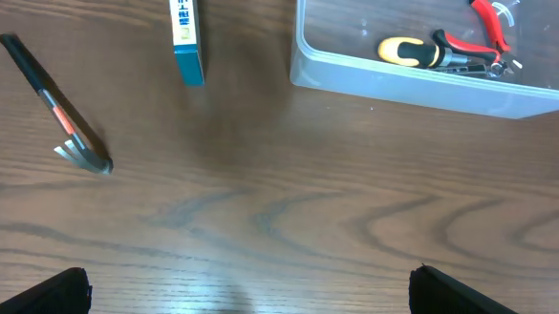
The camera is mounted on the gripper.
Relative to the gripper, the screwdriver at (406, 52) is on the right.
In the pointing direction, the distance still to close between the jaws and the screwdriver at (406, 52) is 0.295m.
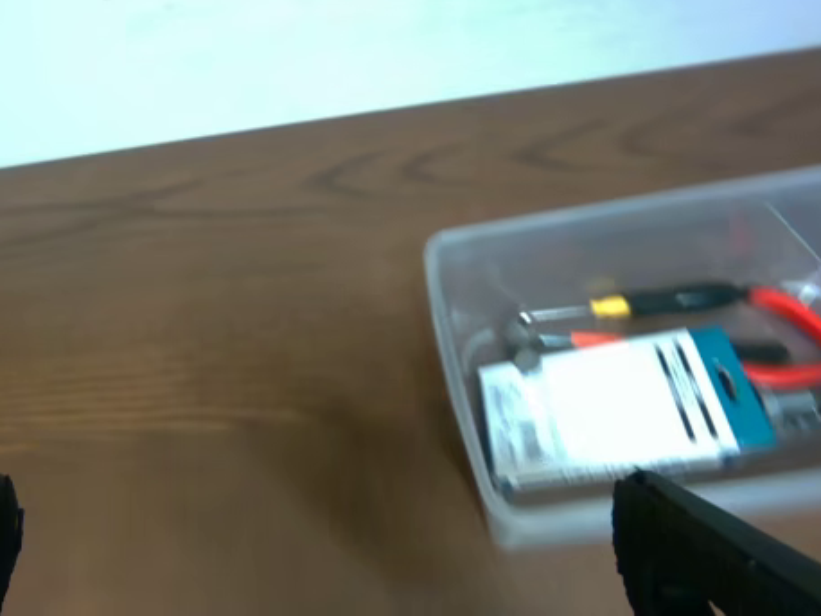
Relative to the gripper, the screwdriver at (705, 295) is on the right.
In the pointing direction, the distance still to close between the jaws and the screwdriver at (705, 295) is 0.307m.
